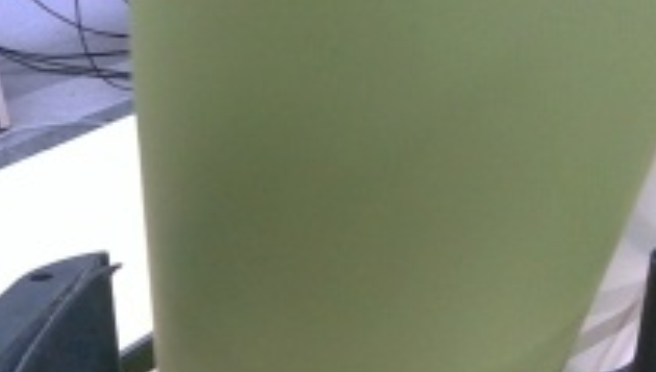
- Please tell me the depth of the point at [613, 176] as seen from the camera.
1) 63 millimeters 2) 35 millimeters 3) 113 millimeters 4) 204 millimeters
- 1) 63 millimeters
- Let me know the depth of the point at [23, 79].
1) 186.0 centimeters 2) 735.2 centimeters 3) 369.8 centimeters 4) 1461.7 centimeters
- 1) 186.0 centimeters
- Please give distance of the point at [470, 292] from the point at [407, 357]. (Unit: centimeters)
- 0.9 centimeters
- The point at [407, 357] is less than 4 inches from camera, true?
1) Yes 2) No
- 1) Yes
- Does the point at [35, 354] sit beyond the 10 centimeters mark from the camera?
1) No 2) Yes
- 1) No
